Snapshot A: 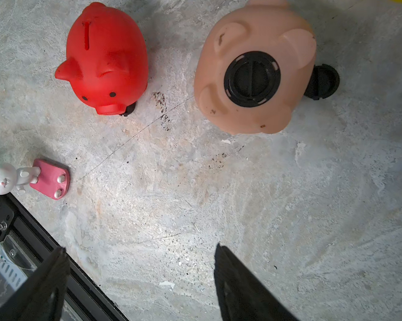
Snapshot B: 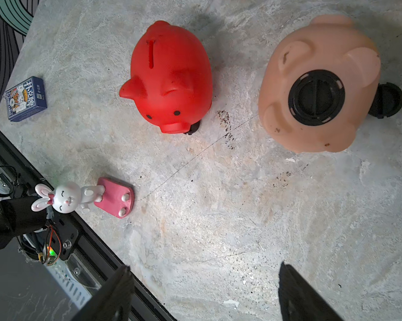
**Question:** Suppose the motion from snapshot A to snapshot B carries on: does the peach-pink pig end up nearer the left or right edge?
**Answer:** right

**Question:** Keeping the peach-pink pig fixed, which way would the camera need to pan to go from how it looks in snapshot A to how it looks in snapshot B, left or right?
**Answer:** left

